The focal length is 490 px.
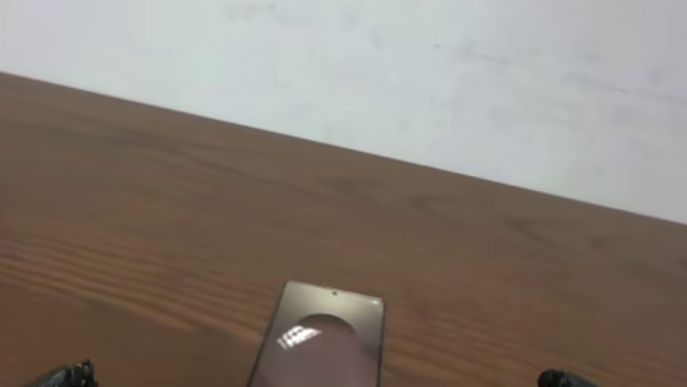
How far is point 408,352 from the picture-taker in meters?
0.335

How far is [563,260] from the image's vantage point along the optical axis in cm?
48.9

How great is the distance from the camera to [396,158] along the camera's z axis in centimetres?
62.8

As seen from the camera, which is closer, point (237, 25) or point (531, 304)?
point (531, 304)

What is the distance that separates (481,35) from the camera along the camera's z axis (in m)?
0.554

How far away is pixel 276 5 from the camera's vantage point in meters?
0.560

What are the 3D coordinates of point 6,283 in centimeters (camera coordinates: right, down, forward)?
(-22.4, 5.9, 31.6)

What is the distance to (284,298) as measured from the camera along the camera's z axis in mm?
344

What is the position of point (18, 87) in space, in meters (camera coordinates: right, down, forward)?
(-0.396, -0.130, 0.594)

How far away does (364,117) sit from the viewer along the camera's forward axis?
0.608m

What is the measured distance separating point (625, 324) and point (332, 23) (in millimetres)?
417

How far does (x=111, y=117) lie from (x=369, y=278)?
370mm

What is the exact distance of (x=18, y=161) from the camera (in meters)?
0.446

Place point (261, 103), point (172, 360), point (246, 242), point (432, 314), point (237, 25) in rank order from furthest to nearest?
1. point (261, 103)
2. point (237, 25)
3. point (246, 242)
4. point (432, 314)
5. point (172, 360)

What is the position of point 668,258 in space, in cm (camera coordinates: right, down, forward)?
(35.3, 7.1, 53.8)

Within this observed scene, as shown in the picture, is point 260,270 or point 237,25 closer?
point 260,270

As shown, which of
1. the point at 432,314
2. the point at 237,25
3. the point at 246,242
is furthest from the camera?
the point at 237,25

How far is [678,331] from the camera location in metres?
0.421

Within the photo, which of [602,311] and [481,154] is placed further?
[481,154]

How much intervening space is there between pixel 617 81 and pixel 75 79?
651 mm

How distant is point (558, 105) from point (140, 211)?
46.8 centimetres

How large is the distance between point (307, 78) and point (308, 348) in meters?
0.370

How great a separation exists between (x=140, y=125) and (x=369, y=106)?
0.269 meters
